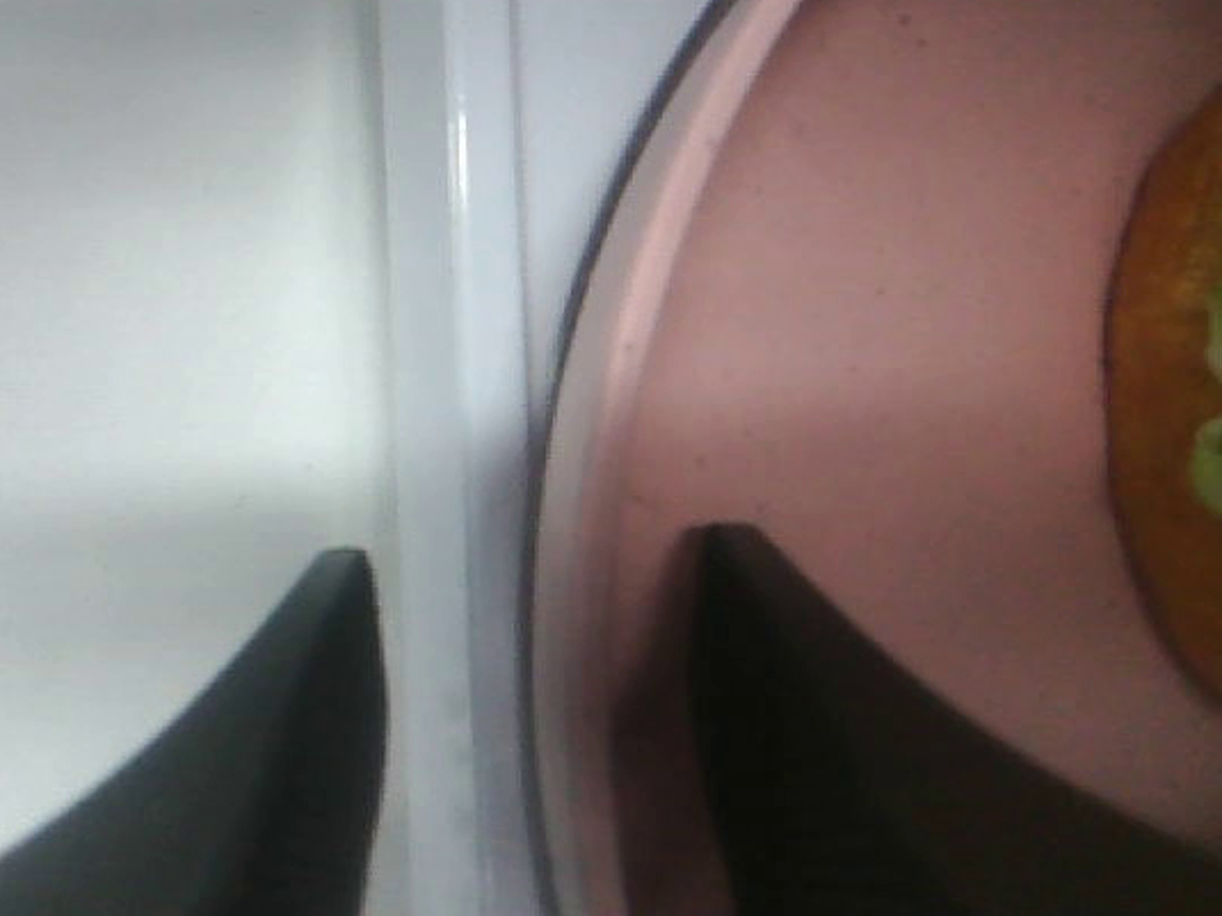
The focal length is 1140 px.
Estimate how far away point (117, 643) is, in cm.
15.3
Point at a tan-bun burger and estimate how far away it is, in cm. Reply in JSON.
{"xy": [1170, 458], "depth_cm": 13.0}
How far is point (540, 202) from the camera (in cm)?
12.9
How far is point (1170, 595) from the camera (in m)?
0.136
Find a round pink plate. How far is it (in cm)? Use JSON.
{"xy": [855, 277], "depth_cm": 13.2}
